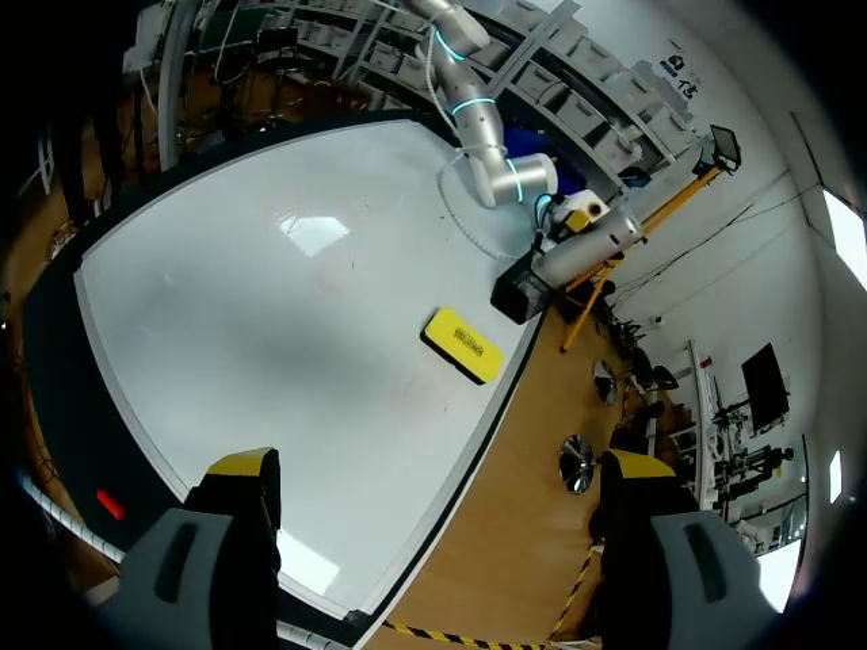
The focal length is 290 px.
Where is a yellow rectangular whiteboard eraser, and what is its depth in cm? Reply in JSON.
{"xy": [450, 335], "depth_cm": 35.7}
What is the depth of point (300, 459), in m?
0.231
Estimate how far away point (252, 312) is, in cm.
26.7
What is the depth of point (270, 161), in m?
0.361
